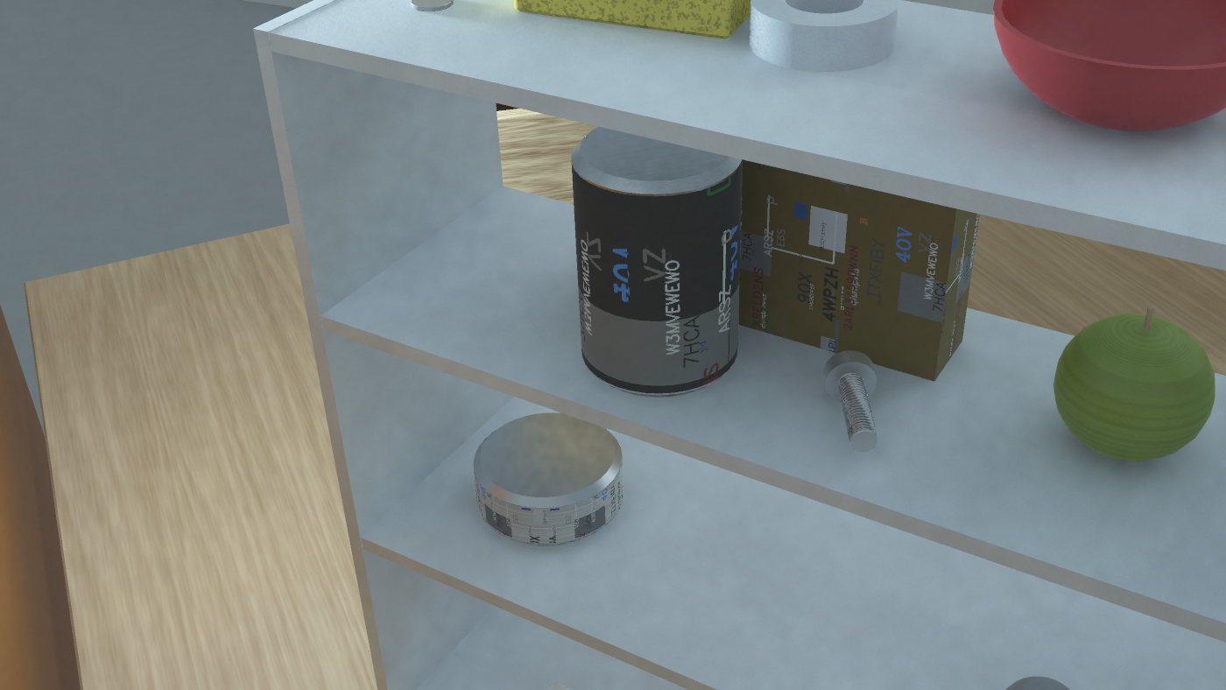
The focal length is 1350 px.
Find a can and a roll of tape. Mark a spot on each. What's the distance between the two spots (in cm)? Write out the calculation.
Can: at (656, 262), depth: about 57.1 cm
Roll of tape: at (823, 32), depth: about 53.3 cm
Difference across the image: about 11.0 cm
Depth difference = 57.1 - 53.3 = 3.8 cm
Total distance = sqrt(difference across the image^2 + depth difference^2) = sqrt(11.0^2 + 3.8^2) = 11.6 cm
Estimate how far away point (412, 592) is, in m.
0.83
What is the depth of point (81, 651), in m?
0.92
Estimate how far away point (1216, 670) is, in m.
0.67
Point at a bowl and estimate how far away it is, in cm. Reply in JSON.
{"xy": [1123, 42], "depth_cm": 52.9}
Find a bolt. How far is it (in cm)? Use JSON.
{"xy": [853, 394], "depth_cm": 58.5}
